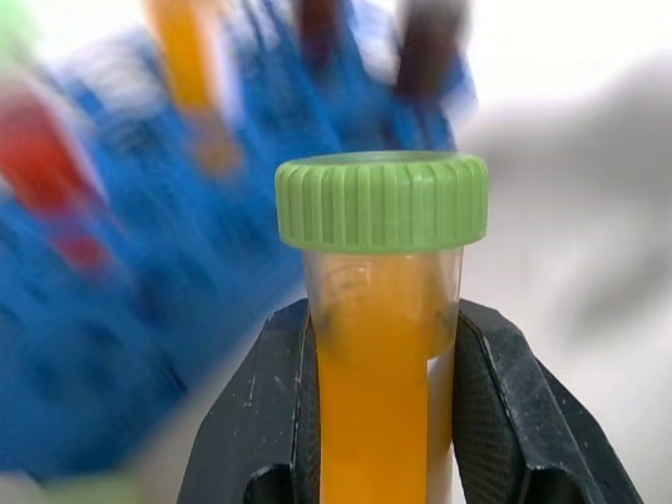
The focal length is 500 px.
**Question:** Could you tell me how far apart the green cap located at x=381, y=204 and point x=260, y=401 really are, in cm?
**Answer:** 3.1 cm

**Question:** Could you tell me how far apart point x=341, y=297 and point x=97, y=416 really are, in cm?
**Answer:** 11.6 cm

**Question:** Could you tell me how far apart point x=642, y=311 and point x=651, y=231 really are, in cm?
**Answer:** 5.3 cm

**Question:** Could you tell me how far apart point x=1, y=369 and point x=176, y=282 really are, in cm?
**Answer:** 6.1 cm

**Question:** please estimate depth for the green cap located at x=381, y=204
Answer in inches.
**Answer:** 2.7 in

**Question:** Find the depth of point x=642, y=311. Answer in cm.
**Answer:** 22.8 cm

